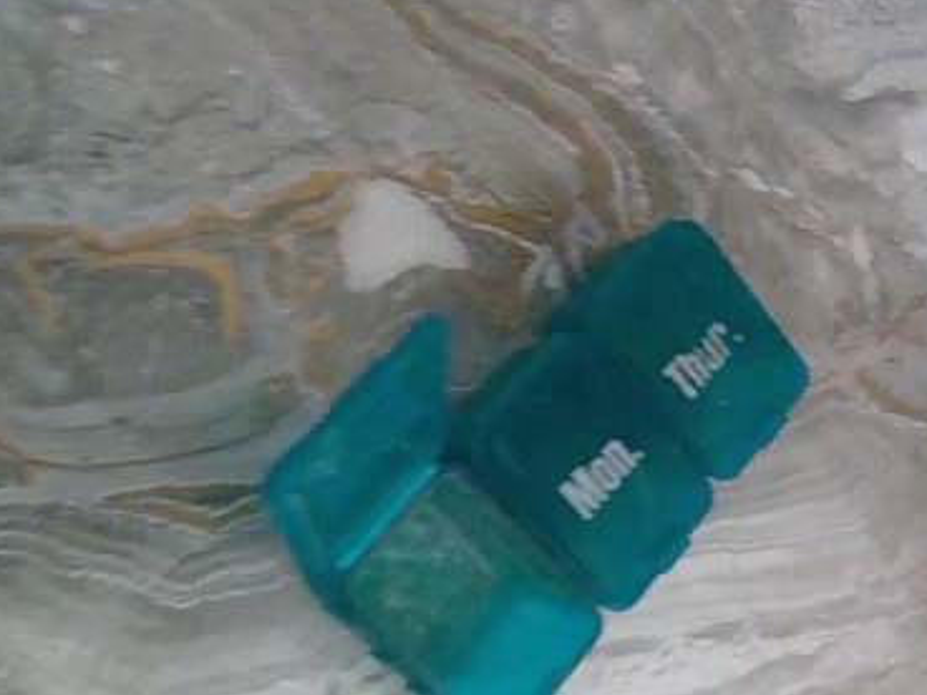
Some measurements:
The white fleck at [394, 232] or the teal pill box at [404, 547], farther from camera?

The white fleck

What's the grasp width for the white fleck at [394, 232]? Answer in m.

Approx. 0.018m

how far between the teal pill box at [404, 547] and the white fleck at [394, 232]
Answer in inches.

Approx. 2.2in

